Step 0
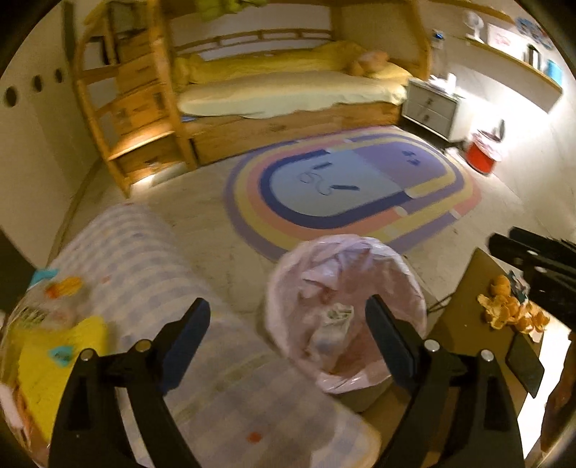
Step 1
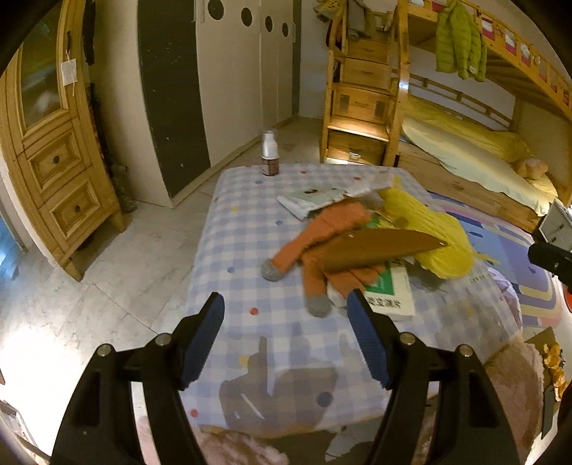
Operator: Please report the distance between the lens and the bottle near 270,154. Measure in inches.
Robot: approximately 15.8 in
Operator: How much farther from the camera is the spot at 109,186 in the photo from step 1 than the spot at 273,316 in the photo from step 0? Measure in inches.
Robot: 18.0 in
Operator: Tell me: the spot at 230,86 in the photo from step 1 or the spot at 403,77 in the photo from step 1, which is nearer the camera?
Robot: the spot at 403,77 in the photo from step 1
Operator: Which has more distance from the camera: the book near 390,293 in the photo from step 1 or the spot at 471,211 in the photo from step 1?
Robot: the spot at 471,211 in the photo from step 1
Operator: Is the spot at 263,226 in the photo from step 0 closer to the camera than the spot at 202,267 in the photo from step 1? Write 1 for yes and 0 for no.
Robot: 0
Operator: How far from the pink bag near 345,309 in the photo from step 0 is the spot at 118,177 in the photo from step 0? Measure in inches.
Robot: approximately 52.4 in
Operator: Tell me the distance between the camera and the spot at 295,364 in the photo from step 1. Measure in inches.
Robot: approximately 7.2 in
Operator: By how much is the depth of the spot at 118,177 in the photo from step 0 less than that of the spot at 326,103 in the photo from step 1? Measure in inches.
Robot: 7.2 in
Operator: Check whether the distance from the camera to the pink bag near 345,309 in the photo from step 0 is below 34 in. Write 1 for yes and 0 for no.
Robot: 1
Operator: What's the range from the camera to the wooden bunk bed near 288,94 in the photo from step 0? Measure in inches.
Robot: approximately 39.8 in
